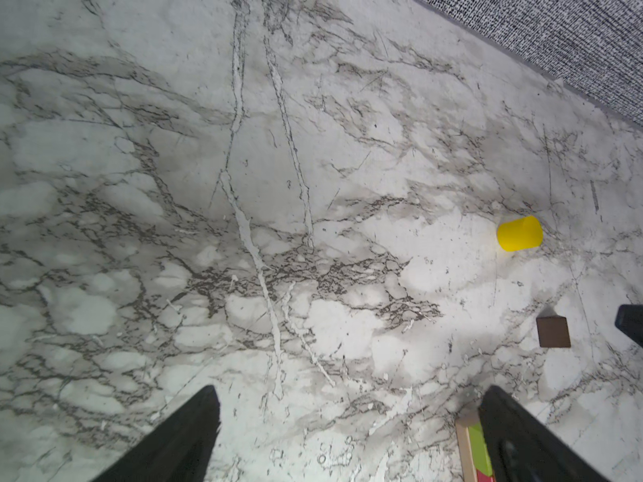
<question>Distance of the spot at pixel x=119, y=60 from the lens? Answer in a sentence.</question>
<answer>It's roughly 20.3 cm from the lens.</answer>
<question>Is the spot at pixel x=367, y=237 farther from the camera than the spot at pixel x=304, y=412? Reply YES or NO.</question>
<answer>YES</answer>
<question>Report the point-to-point distance between the spot at pixel x=304, y=412 and the spot at pixel x=123, y=443. Tell me briefly.</question>
<answer>approx 10.5 cm</answer>
